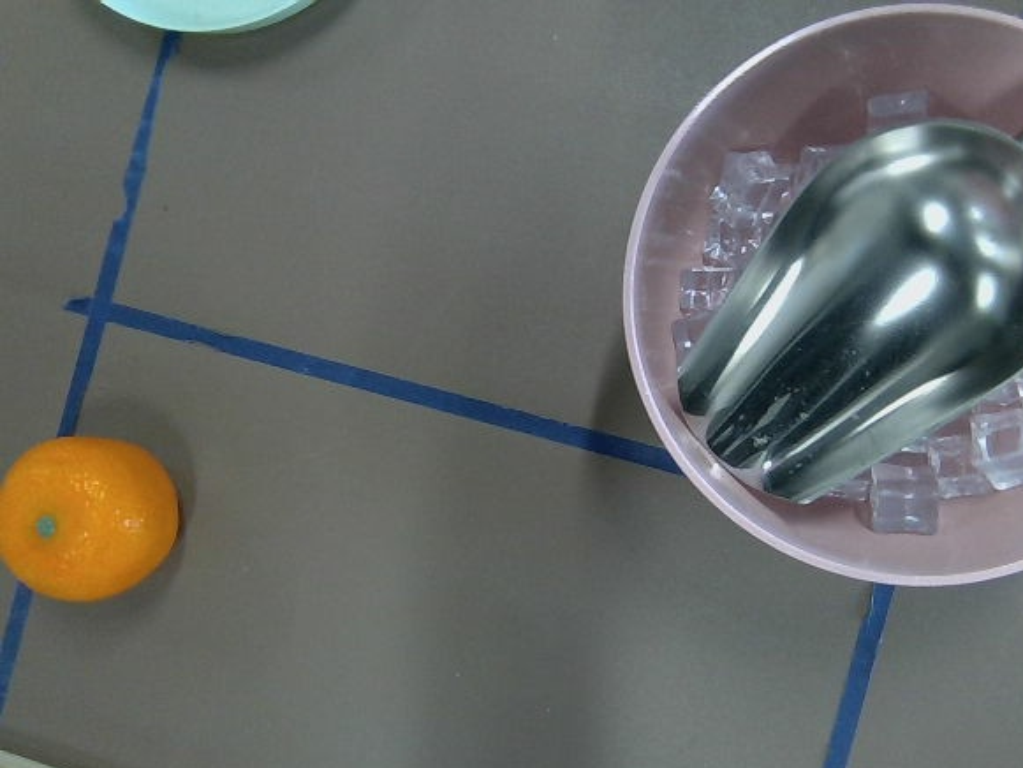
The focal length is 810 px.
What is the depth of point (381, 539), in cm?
39.7
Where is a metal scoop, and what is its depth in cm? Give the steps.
Position in the image: (912, 277)
Opposite edges: (851, 148), (1014, 374)
Size in the image = √((1014 − 851)² + (374 − 148)²) = 279 px
Physical size ≈ 9.6 cm
Depth = focal length × physical size / size in the image = 810 × 9.6 / 279 = 27.9 cm
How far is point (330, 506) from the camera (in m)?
0.40
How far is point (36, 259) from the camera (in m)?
0.42
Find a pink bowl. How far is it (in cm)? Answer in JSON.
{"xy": [992, 69], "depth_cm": 30.4}
